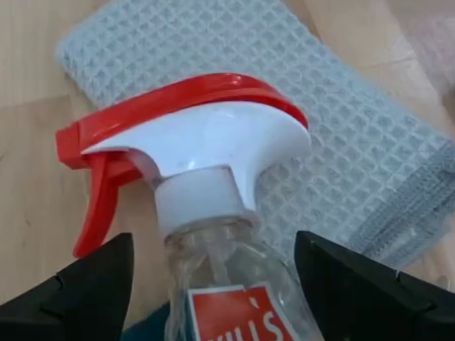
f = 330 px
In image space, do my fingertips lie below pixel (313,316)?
no
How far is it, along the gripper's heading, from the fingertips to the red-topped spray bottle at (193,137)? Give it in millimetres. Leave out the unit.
7
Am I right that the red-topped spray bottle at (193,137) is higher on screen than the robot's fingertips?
yes
